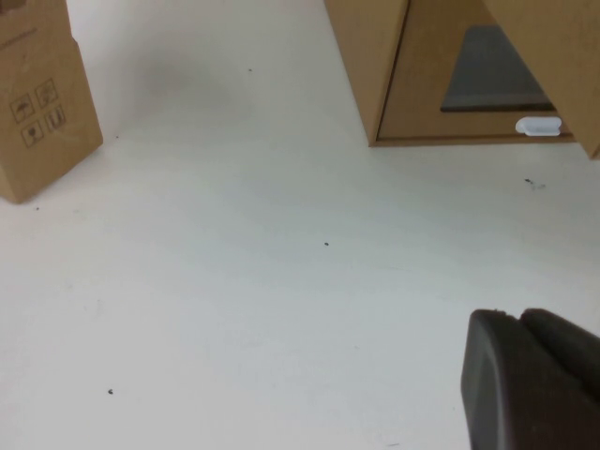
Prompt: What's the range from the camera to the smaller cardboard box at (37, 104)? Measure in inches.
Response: 15 inches.

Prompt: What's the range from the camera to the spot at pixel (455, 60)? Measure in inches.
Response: 16 inches.

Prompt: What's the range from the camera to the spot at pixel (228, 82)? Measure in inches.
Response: 20 inches.

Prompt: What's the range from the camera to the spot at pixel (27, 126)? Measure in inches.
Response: 15 inches.

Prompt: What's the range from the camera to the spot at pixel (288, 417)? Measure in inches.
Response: 12 inches.

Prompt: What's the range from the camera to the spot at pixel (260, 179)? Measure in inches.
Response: 17 inches.

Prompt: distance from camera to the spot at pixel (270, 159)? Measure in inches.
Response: 17 inches.

